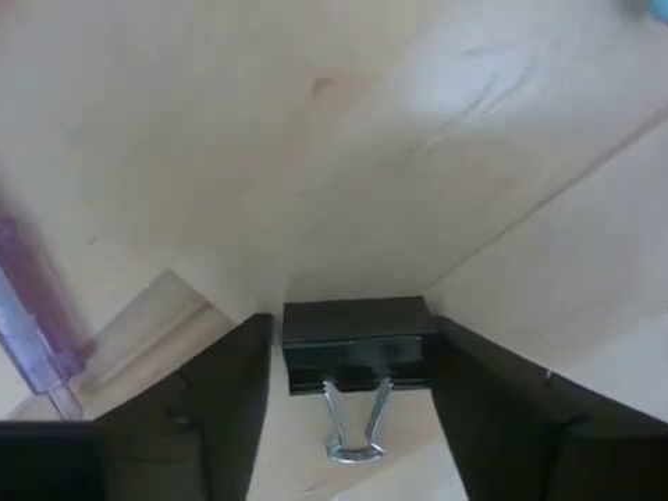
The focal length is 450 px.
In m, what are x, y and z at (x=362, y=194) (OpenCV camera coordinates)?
(0.006, -0.011, 0.092)

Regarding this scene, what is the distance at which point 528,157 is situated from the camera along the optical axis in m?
0.090

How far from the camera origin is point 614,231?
0.098 m

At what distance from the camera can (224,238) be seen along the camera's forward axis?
95 millimetres

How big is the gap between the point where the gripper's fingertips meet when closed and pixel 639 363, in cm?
7.2

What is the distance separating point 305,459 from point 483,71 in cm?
10.7

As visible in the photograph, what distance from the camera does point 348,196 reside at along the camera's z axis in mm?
92

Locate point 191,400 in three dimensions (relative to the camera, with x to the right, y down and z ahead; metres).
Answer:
(-0.021, 0.021, 0.063)

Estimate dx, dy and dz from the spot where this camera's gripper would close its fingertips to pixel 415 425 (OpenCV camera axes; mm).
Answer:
(18, 27, 12)

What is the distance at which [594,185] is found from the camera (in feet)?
0.307

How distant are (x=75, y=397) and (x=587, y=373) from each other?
13.1cm

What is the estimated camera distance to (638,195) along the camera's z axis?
0.095 meters

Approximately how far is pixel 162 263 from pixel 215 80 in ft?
0.134

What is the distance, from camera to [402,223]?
0.096 meters

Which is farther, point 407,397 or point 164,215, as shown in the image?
point 407,397

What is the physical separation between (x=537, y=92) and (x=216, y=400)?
0.252 ft

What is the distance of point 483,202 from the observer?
3.71 inches

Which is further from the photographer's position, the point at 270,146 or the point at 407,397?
the point at 407,397

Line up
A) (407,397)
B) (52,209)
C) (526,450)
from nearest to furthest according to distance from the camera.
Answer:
(526,450), (52,209), (407,397)

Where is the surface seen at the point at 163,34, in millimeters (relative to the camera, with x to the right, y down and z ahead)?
(-30, -38, 77)

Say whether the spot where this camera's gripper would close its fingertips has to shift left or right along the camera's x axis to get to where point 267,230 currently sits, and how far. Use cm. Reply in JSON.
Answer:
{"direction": "left", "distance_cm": 1.8}

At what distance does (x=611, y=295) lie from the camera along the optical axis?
0.346 ft

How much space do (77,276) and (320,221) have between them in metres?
0.056

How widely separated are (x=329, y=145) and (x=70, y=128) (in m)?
0.050

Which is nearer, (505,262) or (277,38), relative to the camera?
(277,38)

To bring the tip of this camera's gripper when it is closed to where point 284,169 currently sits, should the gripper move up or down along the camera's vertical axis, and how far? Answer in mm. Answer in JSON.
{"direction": "up", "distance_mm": 35}

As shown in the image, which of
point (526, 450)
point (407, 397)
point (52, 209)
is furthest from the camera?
point (407, 397)
